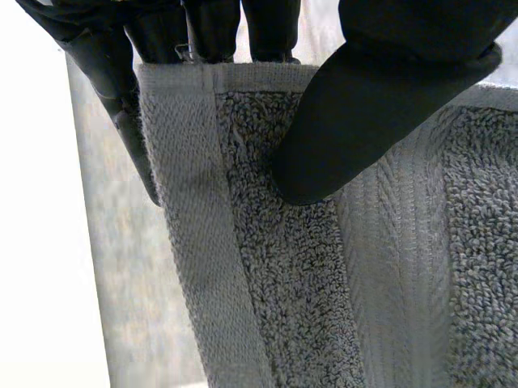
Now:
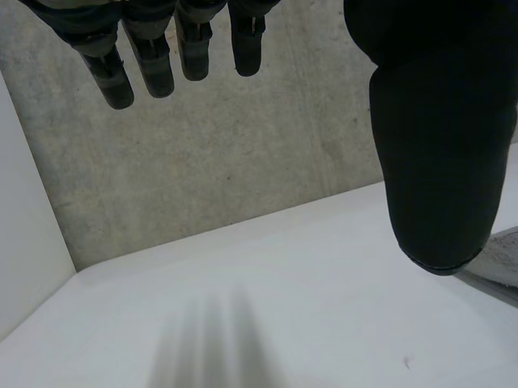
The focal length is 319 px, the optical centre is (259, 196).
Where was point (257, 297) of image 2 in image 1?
out of view
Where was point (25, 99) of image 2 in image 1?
[100, 236]
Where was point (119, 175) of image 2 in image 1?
[169, 310]
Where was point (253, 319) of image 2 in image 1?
out of view
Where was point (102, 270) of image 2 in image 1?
out of view
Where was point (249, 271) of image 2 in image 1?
out of view
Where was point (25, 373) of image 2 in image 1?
out of view
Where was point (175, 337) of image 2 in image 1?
out of view
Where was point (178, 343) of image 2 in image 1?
out of view
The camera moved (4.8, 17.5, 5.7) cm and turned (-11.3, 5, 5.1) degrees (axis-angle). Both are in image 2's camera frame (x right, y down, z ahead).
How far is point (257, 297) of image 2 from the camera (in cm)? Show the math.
Same point in image 1: out of view, so can't triangulate
Depth by eye: about 35.4 cm
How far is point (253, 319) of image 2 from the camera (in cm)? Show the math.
Same point in image 1: out of view, so can't triangulate
Depth by eye: about 31.0 cm
